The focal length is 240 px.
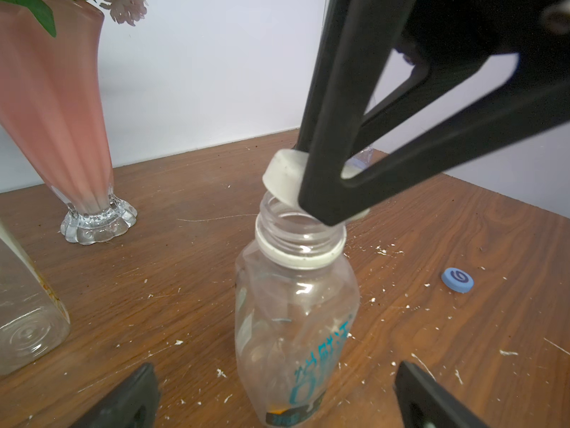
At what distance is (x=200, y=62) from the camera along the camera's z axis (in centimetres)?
53.6

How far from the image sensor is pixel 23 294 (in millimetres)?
173

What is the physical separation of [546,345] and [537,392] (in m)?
0.064

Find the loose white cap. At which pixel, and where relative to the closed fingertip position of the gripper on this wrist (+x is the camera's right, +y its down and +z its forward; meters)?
(284,176), offset (0.005, -0.070, -0.004)

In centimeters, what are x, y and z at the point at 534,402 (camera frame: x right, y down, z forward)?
(21.2, 14.9, 20.3)

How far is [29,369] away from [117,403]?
20.5 centimetres

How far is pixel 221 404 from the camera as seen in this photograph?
0.173m

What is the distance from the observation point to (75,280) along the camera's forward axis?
0.250 m

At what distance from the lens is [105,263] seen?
27.4 centimetres

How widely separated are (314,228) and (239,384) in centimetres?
16.0

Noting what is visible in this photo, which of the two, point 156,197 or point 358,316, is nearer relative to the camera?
point 358,316

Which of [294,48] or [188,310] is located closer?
[188,310]

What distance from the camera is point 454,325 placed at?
0.845 ft

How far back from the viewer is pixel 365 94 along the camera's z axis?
6.0 centimetres

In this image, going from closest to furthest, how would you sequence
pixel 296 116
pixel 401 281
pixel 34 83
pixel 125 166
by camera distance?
pixel 34 83, pixel 401 281, pixel 125 166, pixel 296 116

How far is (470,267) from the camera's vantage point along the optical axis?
334 millimetres

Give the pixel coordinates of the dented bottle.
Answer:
(294, 315)

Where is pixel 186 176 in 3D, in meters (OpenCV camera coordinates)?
(-0.196, -0.066, 0.469)

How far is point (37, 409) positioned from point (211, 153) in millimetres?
491
